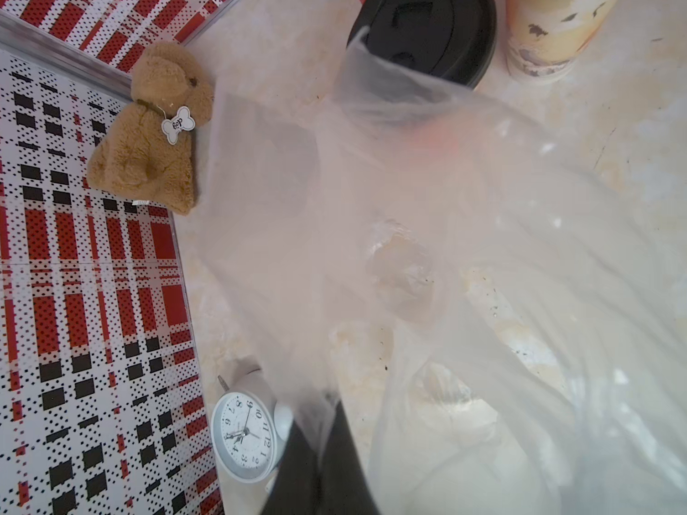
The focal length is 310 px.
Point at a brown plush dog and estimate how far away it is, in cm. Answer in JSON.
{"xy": [140, 168], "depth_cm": 41.6}
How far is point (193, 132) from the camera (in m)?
0.516
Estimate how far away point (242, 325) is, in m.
0.449
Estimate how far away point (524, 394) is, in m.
0.288
